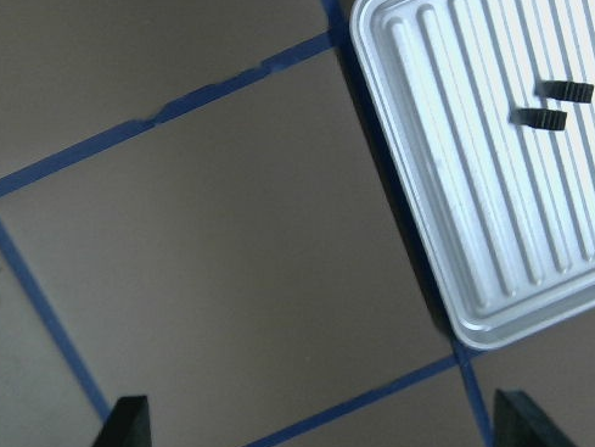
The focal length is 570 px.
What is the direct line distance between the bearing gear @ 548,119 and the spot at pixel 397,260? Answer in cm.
About 13.1 cm.
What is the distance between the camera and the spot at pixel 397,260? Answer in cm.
About 38.5 cm.
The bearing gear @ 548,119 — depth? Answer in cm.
About 36.4 cm.
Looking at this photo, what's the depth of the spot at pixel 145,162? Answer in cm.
About 34.2 cm.
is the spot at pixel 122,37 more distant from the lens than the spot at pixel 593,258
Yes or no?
No.
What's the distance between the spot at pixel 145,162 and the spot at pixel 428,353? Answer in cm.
About 23.7 cm.
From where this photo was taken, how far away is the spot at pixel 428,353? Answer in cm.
About 41.0 cm.
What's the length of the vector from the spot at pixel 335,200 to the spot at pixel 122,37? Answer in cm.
About 16.3 cm.
